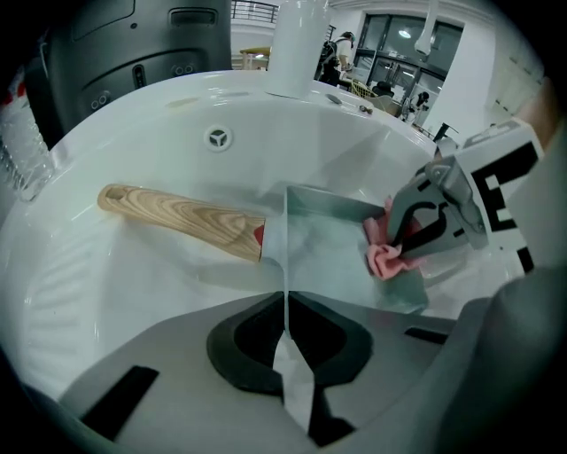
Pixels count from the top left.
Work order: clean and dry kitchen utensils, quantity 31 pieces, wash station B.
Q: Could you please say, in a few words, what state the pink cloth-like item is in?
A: Crumpled and bunched up
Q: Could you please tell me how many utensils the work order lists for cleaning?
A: The work order lists 31 pieces.
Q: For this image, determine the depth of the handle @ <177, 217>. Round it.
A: Estimated at 3 inches.
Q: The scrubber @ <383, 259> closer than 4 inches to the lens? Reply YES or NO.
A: NO
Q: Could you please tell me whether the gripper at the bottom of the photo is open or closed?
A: The gripper is closed on the object with the wooden handle.
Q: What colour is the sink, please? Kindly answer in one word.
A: White
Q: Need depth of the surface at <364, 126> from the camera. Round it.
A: Roughly 6 inches from the viewpoint.
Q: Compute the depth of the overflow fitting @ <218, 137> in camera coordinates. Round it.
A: Estimated at 4 inches.
